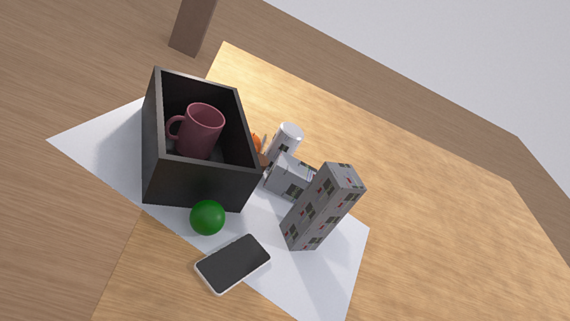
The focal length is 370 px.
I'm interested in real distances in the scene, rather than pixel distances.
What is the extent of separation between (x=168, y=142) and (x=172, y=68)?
1939 millimetres

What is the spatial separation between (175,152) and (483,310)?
0.853 metres

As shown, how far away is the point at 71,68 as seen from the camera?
2.110 metres

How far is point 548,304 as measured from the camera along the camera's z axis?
110.9cm

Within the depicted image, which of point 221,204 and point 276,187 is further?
point 276,187

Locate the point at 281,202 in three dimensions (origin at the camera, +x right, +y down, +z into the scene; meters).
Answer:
(-0.008, 0.099, 0.883)

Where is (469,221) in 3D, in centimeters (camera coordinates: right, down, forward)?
(62.2, 20.7, 126.0)

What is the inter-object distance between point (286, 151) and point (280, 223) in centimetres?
18.5

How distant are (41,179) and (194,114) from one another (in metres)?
1.045

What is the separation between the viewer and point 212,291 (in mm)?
626

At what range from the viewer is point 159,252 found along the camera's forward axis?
640 mm

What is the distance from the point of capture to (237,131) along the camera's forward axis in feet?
2.773

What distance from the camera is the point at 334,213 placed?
73.0cm

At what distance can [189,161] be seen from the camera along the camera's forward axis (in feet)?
2.159

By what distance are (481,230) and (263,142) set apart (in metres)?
0.811

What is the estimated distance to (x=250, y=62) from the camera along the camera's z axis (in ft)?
4.509

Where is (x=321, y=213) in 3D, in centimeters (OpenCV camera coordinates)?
(7.0, 10.0, 71.1)

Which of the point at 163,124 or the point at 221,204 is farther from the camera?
the point at 221,204

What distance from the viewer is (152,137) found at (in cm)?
71.1

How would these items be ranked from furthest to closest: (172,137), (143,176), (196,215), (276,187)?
(276,187)
(172,137)
(143,176)
(196,215)

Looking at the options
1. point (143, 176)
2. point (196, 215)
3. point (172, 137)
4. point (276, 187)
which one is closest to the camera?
point (196, 215)

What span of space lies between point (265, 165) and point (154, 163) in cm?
29.5

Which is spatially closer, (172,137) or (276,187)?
(172,137)
